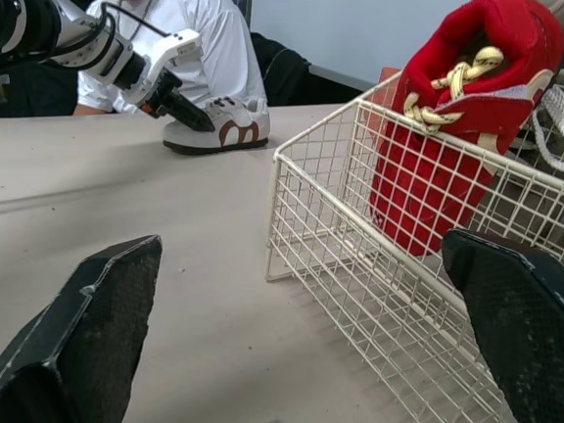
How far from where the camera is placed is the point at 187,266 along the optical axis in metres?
0.299

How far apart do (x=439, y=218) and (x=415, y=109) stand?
0.219ft

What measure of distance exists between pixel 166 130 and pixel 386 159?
0.332 m

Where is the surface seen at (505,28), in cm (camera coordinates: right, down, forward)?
(10.5, -8.6, 18.0)

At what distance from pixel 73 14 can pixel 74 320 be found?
15.32 inches

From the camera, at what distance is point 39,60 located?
33.8cm

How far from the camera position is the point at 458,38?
0.659 ft

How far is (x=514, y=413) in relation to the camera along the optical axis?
75 mm

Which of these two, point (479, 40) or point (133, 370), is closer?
point (133, 370)

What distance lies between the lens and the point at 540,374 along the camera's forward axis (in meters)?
0.068

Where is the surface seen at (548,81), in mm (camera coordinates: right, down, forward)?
(131, -64, 189)

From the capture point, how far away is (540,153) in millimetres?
224

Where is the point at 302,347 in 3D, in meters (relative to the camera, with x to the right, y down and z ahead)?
(0.012, 0.087, 0.247)

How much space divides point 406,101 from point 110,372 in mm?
213

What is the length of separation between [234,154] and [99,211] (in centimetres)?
20.7

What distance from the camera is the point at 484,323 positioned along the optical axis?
0.276 ft

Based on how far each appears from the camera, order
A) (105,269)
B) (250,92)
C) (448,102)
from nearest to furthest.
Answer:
1. (105,269)
2. (448,102)
3. (250,92)

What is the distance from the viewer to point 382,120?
10.16 inches

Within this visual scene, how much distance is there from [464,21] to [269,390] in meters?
0.223

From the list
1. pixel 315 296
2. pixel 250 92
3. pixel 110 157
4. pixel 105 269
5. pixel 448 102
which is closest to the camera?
pixel 105 269

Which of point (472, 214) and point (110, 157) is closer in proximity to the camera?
point (472, 214)

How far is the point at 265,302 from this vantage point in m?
0.277

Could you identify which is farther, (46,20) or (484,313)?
(46,20)
